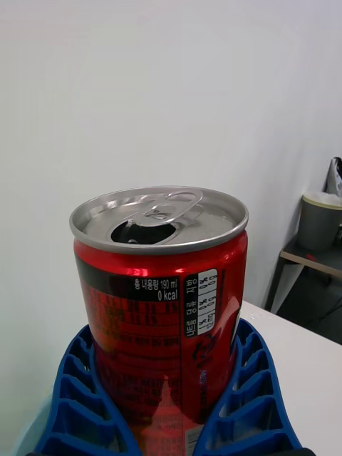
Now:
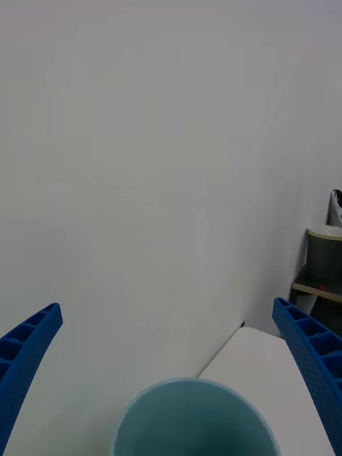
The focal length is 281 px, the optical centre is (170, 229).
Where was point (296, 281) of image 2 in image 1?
[284, 250]
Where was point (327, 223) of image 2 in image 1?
[324, 190]
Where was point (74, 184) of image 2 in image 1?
out of view
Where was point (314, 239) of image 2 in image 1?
[309, 206]
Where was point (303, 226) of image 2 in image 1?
[298, 192]
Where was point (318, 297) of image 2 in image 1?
[305, 267]
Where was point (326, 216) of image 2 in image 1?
[324, 183]
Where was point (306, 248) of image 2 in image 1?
[299, 216]
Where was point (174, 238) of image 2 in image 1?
[141, 184]
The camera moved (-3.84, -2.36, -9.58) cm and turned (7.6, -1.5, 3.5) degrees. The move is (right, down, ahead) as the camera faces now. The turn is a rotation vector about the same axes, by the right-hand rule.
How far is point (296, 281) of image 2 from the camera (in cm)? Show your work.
Same point in image 1: (284, 250)
Lens distortion: small
Without the rotation = (284, 250) rotated by (-7.6, 1.5, -3.5) degrees = (297, 281)
Disparity in x = 297 - 296 = 1 px, too small to triangulate
Depth by eye: about 137.6 cm
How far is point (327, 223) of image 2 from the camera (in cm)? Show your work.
Same point in image 1: (324, 190)
Lens distortion: small
Without the rotation = (324, 190) rotated by (-7.6, 1.5, -3.5) degrees = (330, 218)
Disparity in y = 218 - 223 = -5 px, too small to triangulate
Depth by eye: about 198.3 cm
